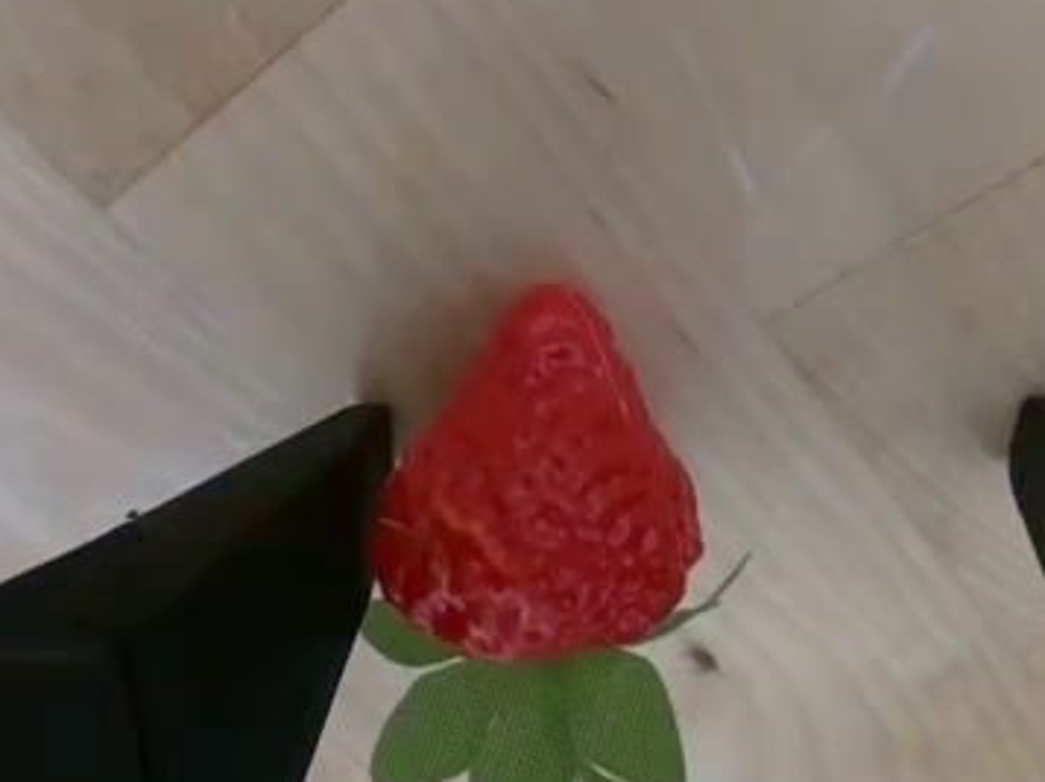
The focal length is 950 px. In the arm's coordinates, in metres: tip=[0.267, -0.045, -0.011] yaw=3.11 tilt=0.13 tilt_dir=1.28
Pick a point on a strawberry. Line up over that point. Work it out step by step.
Strawberry: at (537, 490)
Spot straight below the gripper: (700, 439)
Offset right in the picture ≈ -0.016 m
Offset up in the picture ≈ 0.009 m, after correcting for the viewing angle (in raw pixels, the point is below the landing spot)
Picture right, in the arm's axes = (cos(yaw), sin(yaw)) = (cos(3.11), sin(3.11)) = (-1.000, 0.032)
Picture up, in the arm's axes = (-sin(yaw), cos(yaw)) = (-0.032, -1.000)
Move = offset right × picture right + offset up × picture up = -0.016 × (-1.000, 0.032) + 0.009 × (-0.032, -1.000) = (0.016, -0.010) m
Goal = tip + move = (0.267, -0.045) + (0.016, -0.010) = (0.283, -0.055) m
Distance to move = √(0.016² + (-0.010)²) = 0.019 m
Lined up before moving (within 0.02 m)? 0.019 < 0.02, so yes
